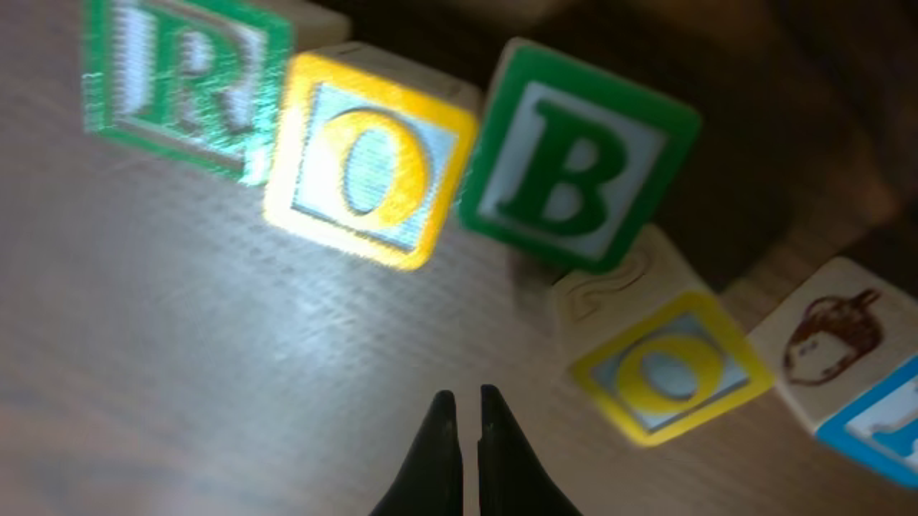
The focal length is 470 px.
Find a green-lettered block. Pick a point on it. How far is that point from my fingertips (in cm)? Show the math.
Where the fingertips would meet: pixel (453, 426), depth ≈ 9.5 cm
Green-lettered block: pixel (584, 141), depth ≈ 7.1 cm
Ahead = object depth − fingertip depth = 7.1 − 9.5 = -2.4 cm
Right of the fingertips ≈ 2.0 cm
Down from the fingertips ≈ -5.2 cm
Distance = √(ahead² + right² + down²) = √((-2.4)² + 2.0² + (-5.2)²) = 6.1 cm
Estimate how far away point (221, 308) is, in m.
0.13
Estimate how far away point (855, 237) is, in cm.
10.5
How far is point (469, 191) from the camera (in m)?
0.08
